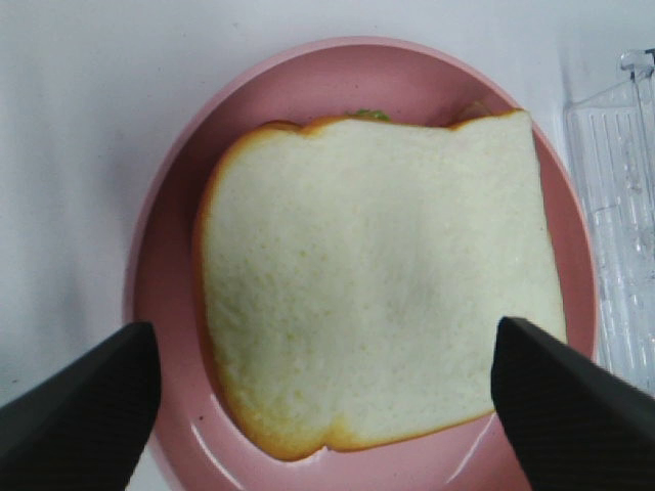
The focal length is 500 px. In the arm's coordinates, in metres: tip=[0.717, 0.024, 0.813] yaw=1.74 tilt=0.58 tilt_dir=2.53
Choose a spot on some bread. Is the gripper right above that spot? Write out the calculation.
Bread: pixel (366, 250)
Going straight down, the gripper lands at: (258, 324)
Gap right in the image ≈ 0.041 m
Gap up in the image ≈ 0.024 m
Image right, in the arm's axes = (cos(yaw), sin(yaw)) = (cos(1.74), sin(1.74)) = (-0.168, 0.986)
Image up, in the arm's axes = (-sin(yaw), cos(yaw)) = (-0.986, -0.168)
Move = gap right × image right + gap up × image up = 0.041 × (-0.168, 0.986) + 0.024 × (-0.986, -0.168) = (-0.031, 0.036) m
New position = tip + move = (0.717, 0.024) + (-0.031, 0.036) = (0.686, 0.060) m
Distance to move = √((-0.031)² + 0.036²) = 0.048 m
Lined up (within 0.02 m)? 0.048 ≥ 0.02, so no
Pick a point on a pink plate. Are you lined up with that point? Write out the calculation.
Pink plate: pixel (417, 84)
Going straight down, the gripper lands at: (258, 324)
Gap right in the image ≈ 0.075 m
Gap up in the image ≈ 0.096 m
Image right, in the arm's axes = (cos(yaw), sin(yaw)) = (cos(1.74), sin(1.74)) = (-0.168, 0.986)
Image up, in the arm's axes = (-sin(yaw), cos(yaw)) = (-0.986, -0.168)
Move = gap right × image right + gap up × image up = 0.075 × (-0.168, 0.986) + 0.096 × (-0.986, -0.168) = (-0.107, 0.058) m
New position = tip + move = (0.717, 0.024) + (-0.107, 0.058) = (0.610, 0.082) m
Distance to move = √((-0.107)² + 0.058²) = 0.122 m
Lined up (within 0.02 m)? 0.122 ≥ 0.02, so no
